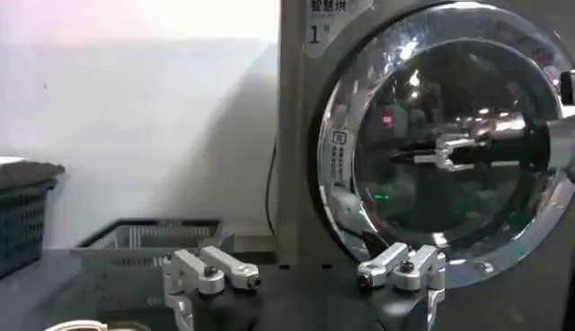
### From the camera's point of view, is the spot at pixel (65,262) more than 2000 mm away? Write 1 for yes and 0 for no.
0

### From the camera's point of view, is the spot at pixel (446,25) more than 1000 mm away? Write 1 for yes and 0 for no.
0

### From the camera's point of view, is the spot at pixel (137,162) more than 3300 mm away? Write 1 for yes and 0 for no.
0

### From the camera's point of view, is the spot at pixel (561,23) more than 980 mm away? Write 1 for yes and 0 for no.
0

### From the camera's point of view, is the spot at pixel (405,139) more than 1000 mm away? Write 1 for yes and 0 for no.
0

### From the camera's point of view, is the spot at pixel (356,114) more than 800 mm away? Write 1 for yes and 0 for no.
0

